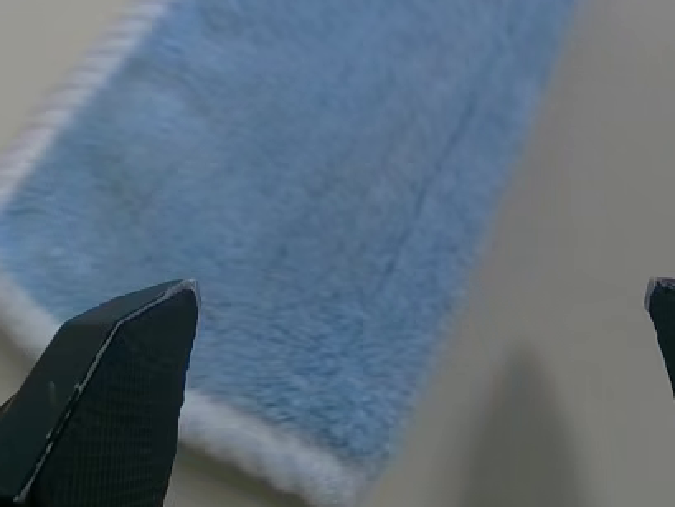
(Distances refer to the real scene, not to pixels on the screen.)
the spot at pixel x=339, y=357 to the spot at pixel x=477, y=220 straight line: 3.8 centimetres
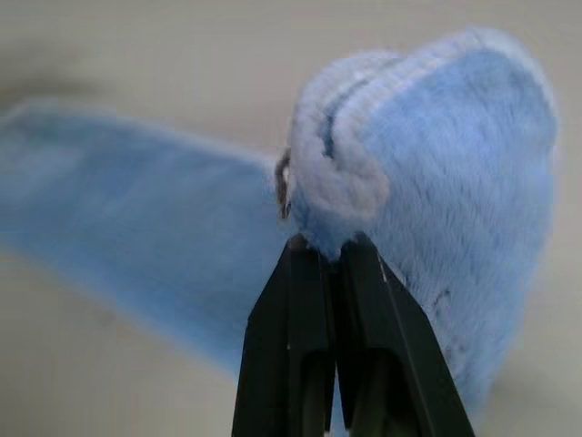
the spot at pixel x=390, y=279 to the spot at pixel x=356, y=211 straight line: 1.6 centimetres
